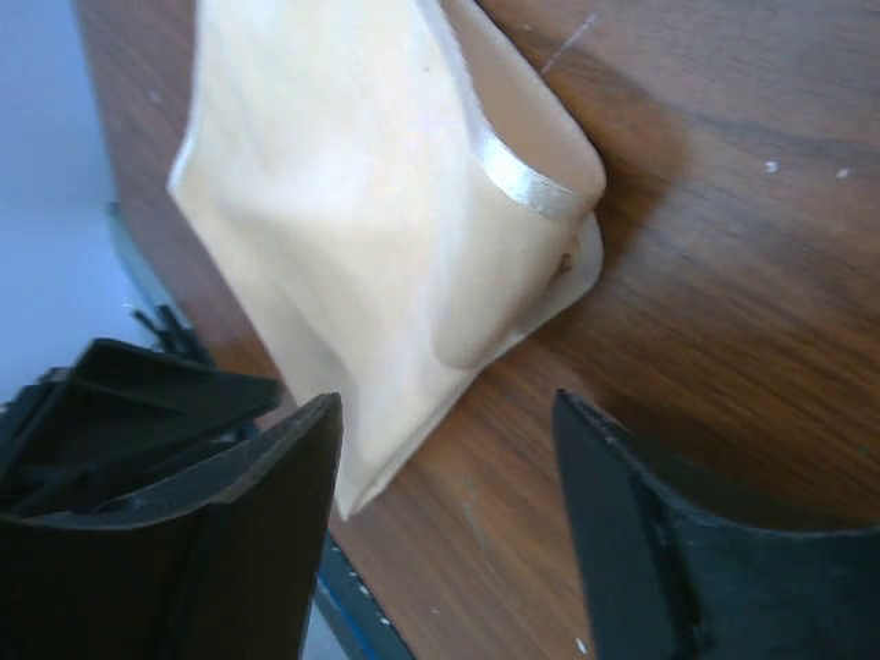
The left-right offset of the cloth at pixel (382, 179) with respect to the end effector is 2.4 cm left.
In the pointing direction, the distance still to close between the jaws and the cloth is 9.4 cm.
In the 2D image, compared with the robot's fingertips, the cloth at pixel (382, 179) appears higher.
